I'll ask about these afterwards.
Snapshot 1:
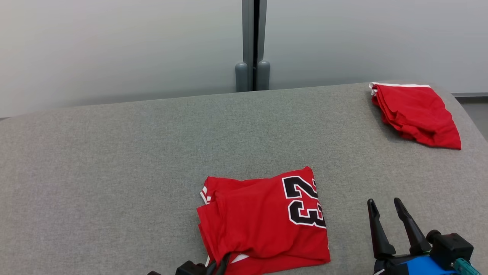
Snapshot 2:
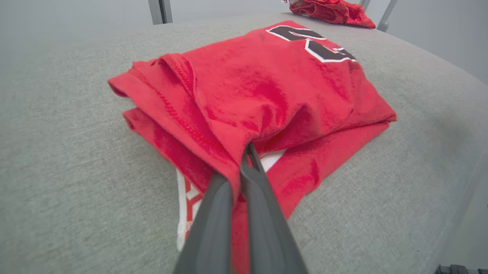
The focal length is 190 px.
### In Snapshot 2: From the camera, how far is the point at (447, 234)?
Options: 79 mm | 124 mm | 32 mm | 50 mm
124 mm

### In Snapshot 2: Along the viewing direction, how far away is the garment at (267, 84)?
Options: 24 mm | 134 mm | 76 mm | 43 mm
134 mm

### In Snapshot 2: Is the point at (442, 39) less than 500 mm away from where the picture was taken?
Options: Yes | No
No

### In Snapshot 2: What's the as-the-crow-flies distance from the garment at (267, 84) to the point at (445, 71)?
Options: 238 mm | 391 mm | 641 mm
391 mm

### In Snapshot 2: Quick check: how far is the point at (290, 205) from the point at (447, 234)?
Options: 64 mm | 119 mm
119 mm

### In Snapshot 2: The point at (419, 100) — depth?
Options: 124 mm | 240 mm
240 mm

